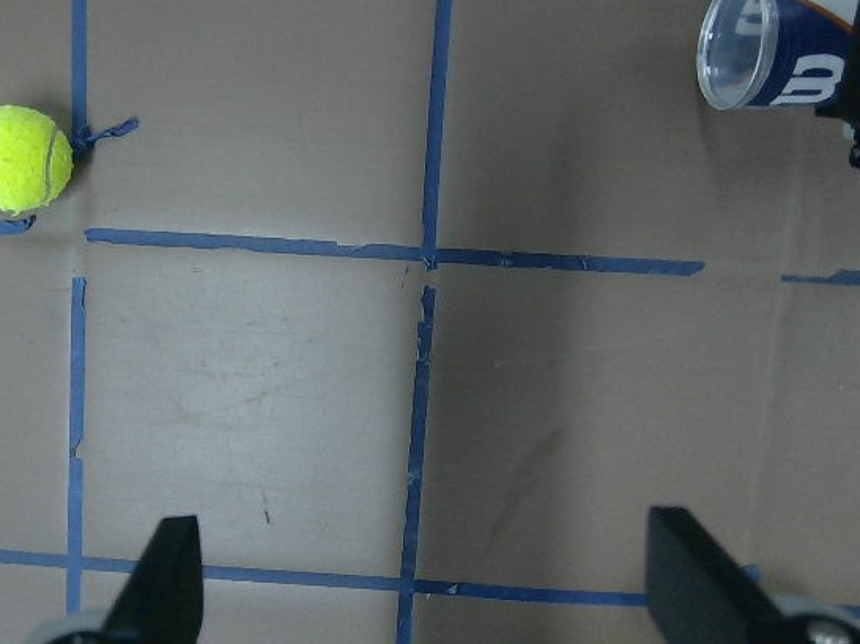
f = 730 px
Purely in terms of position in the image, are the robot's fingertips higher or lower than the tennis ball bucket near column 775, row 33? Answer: In the image, the robot's fingertips appear lower than the tennis ball bucket near column 775, row 33.
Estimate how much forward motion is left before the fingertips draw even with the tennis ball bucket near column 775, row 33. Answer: 10.0 inches.
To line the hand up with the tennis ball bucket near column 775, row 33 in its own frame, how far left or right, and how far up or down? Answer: Move the gripper 8.4 inches to the right and 6.3 inches up.
